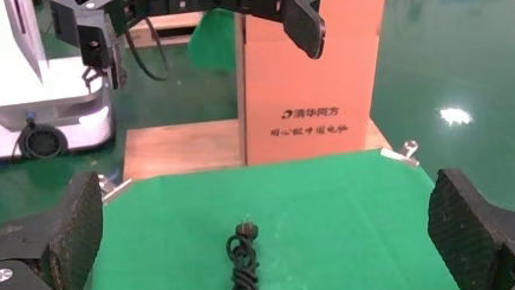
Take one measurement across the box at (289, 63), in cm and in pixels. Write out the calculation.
True size ~ 41.4 cm
Edges: (242, 65), (376, 60)
Size in pixels = sqrt((376 - 242)**2 + (65 - 60)**2) = 134 px
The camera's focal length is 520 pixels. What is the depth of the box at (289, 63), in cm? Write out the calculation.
Depth = focal length * true size / size in pixels = 520 * 41.4 / 134 = 160.7 cm
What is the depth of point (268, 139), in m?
1.757
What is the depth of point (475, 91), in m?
2.541
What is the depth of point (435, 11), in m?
3.383
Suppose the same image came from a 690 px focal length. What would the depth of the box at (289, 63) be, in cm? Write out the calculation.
Depth = focal length * true size / size in pixels = 690 * 41.4 / 134 = 213.2 cm
